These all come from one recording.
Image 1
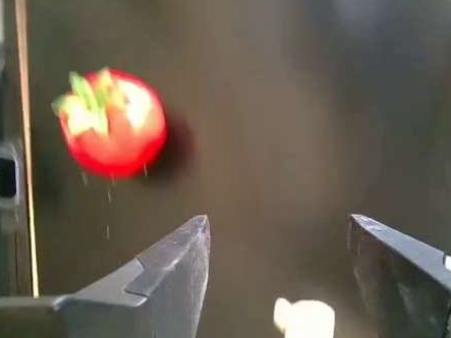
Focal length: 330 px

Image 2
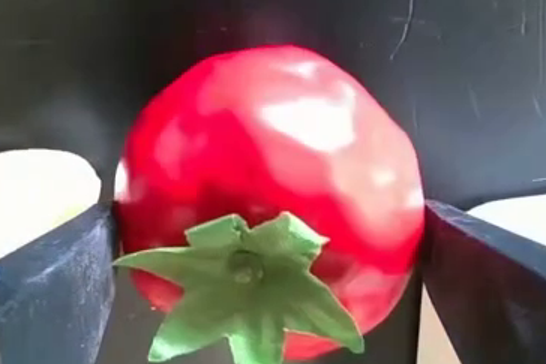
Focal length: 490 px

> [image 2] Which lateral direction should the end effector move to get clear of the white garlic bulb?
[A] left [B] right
[B] right
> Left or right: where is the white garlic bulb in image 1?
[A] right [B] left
[A] right
